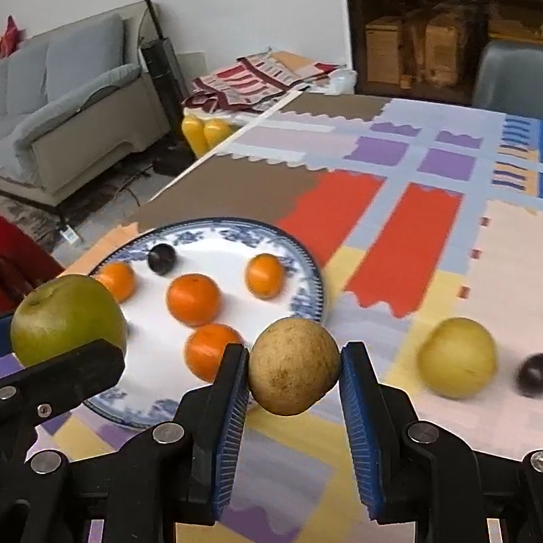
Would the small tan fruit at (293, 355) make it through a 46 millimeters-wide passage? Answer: Yes
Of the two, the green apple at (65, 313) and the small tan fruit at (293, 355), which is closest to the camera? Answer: The small tan fruit
